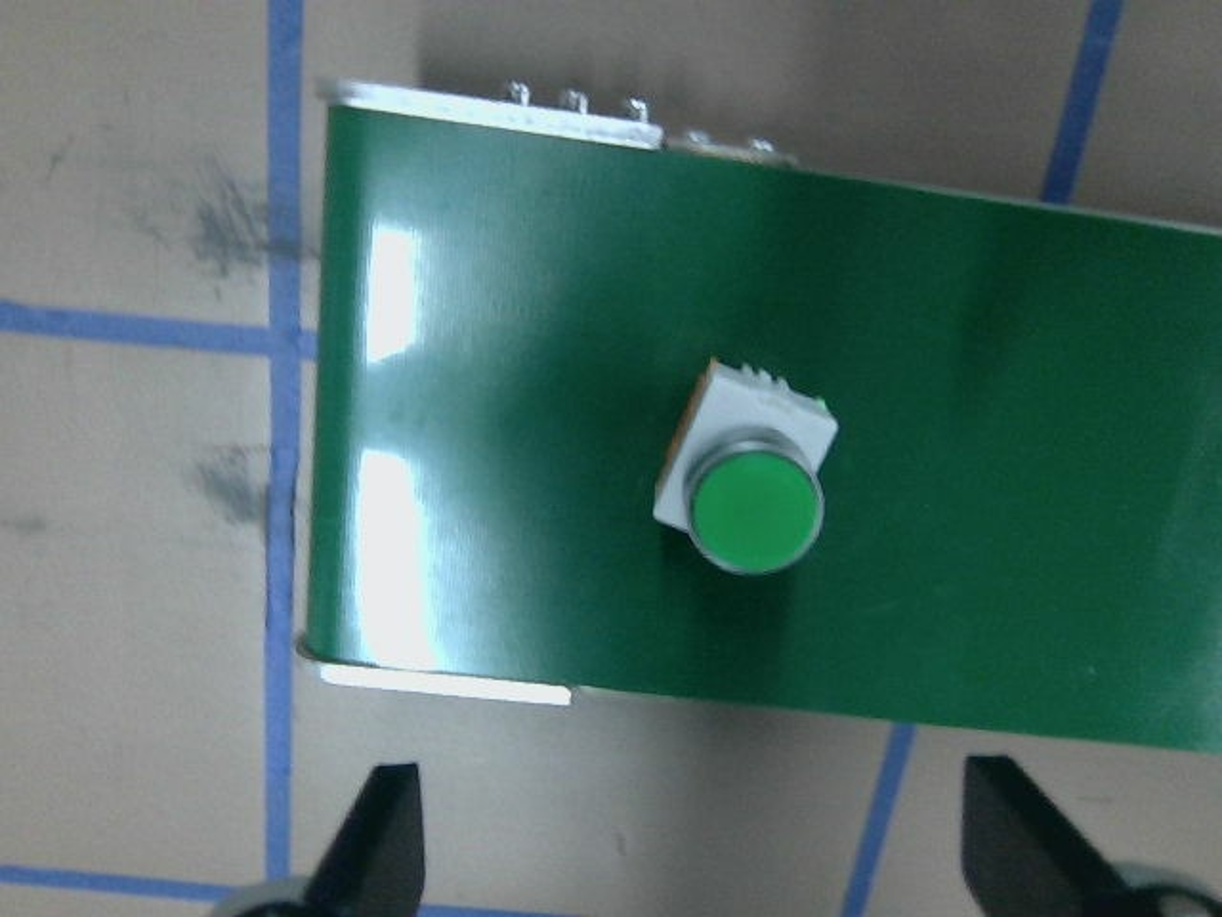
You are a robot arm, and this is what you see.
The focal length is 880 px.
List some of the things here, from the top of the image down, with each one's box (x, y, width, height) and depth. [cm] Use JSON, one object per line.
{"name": "green board", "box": [304, 107, 918, 644], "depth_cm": 23.6}
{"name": "green push button", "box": [689, 443, 134, 130], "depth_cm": 21.1}

